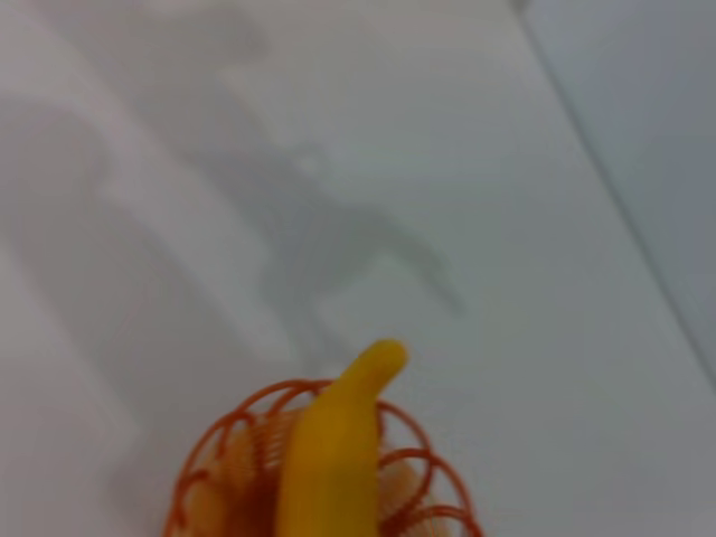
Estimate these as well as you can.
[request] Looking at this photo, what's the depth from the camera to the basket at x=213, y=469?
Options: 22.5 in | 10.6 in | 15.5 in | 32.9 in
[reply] 10.6 in
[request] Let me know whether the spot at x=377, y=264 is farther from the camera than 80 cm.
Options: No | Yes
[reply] No
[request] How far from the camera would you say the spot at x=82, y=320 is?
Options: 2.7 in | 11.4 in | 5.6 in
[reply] 11.4 in
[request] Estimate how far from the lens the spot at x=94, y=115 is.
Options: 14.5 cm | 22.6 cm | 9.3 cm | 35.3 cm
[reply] 35.3 cm
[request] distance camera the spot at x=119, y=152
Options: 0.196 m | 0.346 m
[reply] 0.346 m
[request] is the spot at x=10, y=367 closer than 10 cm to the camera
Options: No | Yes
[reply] No
